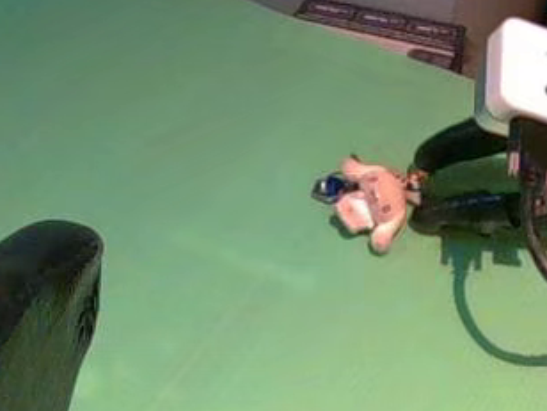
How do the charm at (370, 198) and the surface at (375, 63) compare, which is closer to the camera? the charm at (370, 198)
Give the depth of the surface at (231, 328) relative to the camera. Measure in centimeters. 37 cm
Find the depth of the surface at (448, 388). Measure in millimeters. 345 mm
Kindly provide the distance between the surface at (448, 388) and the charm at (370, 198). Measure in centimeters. 11 cm
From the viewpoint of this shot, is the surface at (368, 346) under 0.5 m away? yes
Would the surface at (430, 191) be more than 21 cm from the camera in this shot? yes
